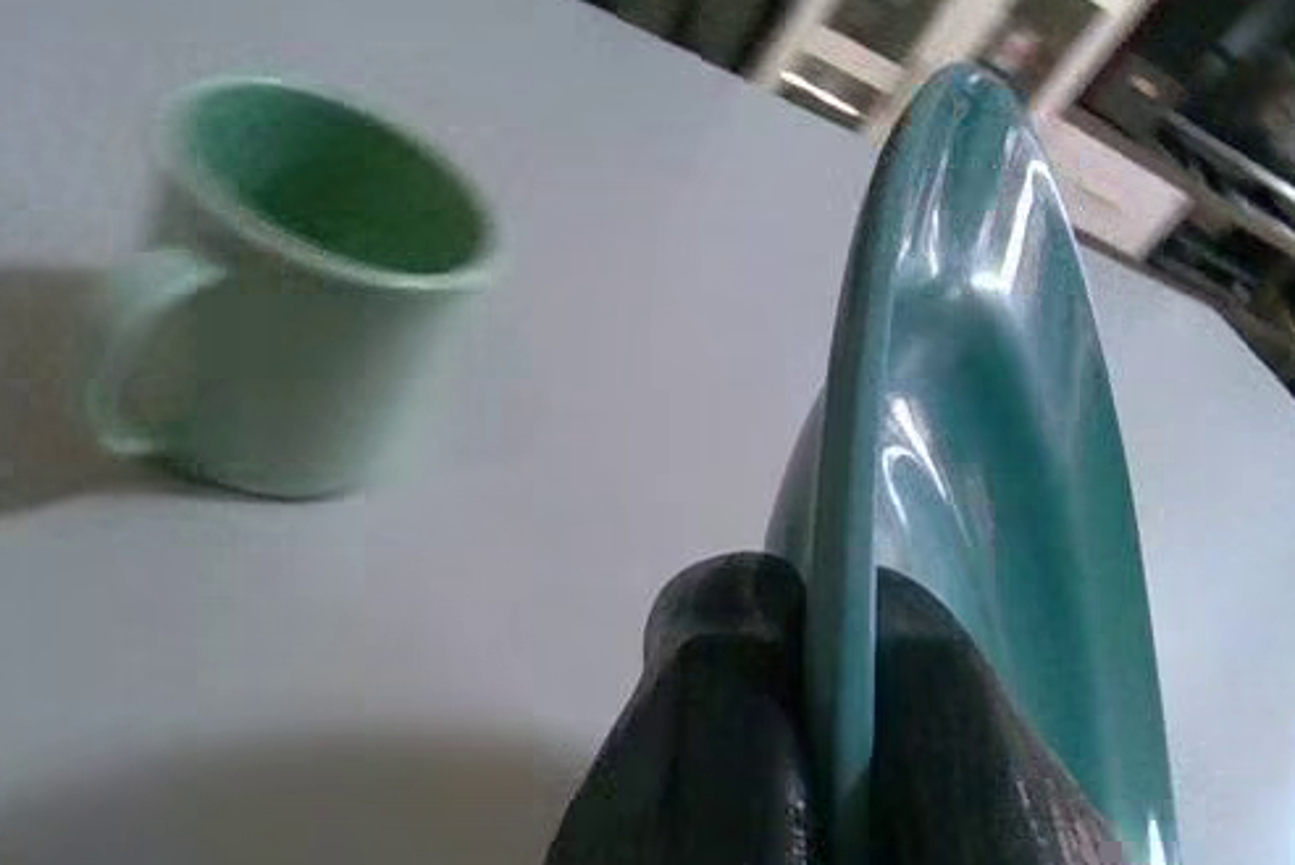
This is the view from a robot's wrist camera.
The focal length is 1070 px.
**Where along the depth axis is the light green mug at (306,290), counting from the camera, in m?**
0.236 metres

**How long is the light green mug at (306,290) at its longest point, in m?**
0.108 metres

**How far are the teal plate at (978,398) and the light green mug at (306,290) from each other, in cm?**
14.7 centimetres

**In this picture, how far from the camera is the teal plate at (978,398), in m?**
0.200 metres

